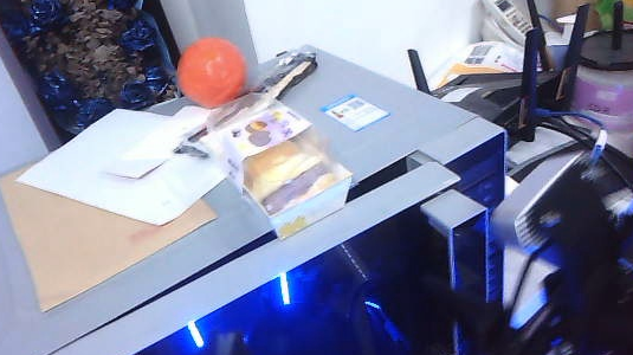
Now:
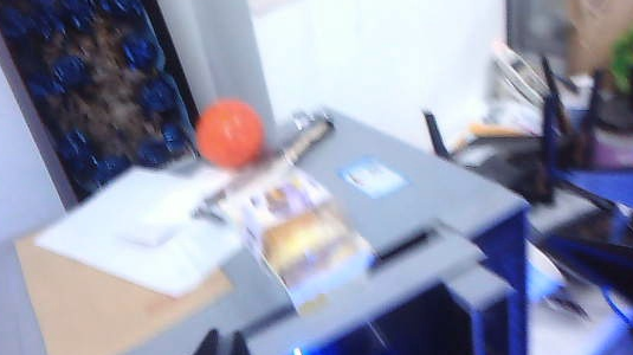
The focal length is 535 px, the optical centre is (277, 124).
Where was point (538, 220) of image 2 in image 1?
[516, 154]
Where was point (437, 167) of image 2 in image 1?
[417, 100]
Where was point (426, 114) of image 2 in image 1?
[409, 51]
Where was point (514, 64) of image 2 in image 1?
[499, 4]
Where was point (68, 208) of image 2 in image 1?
[51, 150]
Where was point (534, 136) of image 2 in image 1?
[515, 73]
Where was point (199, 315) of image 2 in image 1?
[181, 241]
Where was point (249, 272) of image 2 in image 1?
[230, 201]
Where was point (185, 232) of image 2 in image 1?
[167, 166]
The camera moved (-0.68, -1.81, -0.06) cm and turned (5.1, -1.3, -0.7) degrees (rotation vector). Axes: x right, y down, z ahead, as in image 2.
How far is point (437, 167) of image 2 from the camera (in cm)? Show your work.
In image 1: (417, 100)
Lens distortion: small
Without the rotation = (417, 100) rotated by (-5.1, 1.3, 0.7) degrees = (430, 149)
Parallax in y = 149 - 167 = -18 px
Pixels from centre = 149 - 124 = 25 px
Depth = (focal length * move down - pixels from centre * move ahead) / parallax = (535 * (-1.81) - 25 * (-0.06)) / (-18) = (-968.35 - (-1.5)) / (-18) = -966.85 / (-18) = 53.7 cm
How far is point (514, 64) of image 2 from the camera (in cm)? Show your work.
In image 1: (499, 4)
Lens distortion: small
Without the rotation = (499, 4) rotated by (-5.1, 1.3, 0.7) degrees = (511, 55)
Parallax in y = 55 - 64 = -9 px, too small to triangulate
Depth by eye ≈ 111.5 cm
